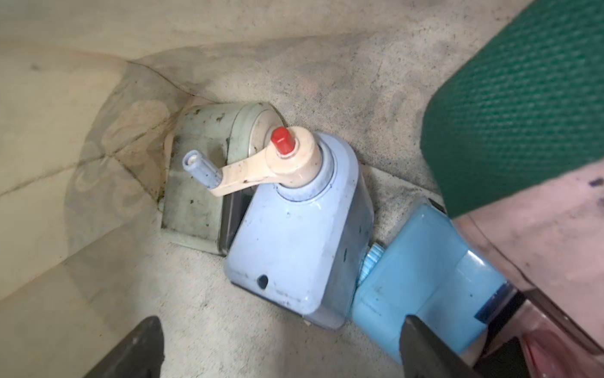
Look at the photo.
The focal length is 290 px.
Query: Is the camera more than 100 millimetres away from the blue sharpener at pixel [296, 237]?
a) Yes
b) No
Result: a
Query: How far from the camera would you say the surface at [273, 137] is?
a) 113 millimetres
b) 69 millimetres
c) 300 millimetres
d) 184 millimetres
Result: a
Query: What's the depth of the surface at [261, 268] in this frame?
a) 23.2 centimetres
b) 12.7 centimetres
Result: b
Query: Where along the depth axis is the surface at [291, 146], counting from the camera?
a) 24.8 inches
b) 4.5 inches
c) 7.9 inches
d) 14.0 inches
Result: b
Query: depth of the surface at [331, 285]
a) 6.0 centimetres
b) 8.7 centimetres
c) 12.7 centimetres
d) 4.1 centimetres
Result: c
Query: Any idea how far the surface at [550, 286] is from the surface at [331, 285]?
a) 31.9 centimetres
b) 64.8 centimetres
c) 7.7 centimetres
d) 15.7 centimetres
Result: c
